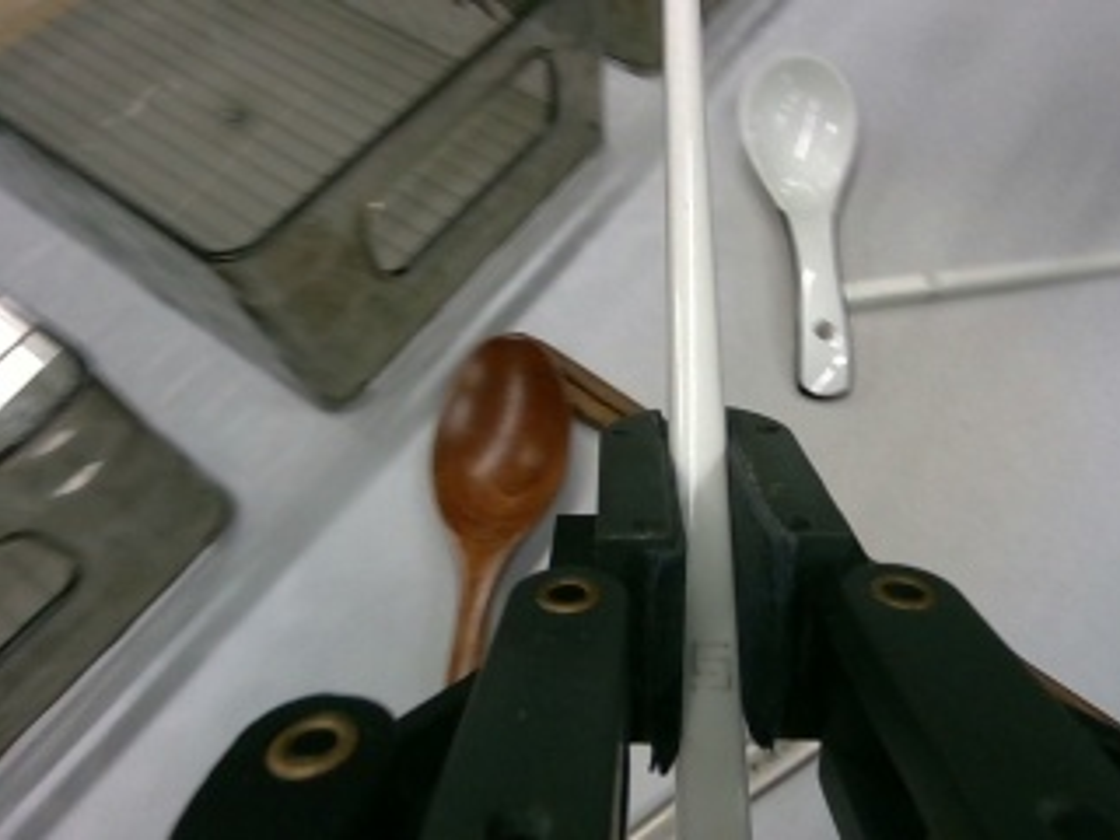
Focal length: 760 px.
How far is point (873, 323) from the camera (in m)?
0.252
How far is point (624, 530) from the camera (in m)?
0.081
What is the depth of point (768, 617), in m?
0.080
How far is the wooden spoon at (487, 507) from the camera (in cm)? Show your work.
Actual span: about 3.1 cm
Edge pixels: (435, 503), (543, 512)
Span in pixels = sqrt((543 - 435)^2 + (512 - 503)^2) = 108 px
Depth = focal length * actual span / span in pixels = 760 * 3.1 / 108 = 21.8 cm
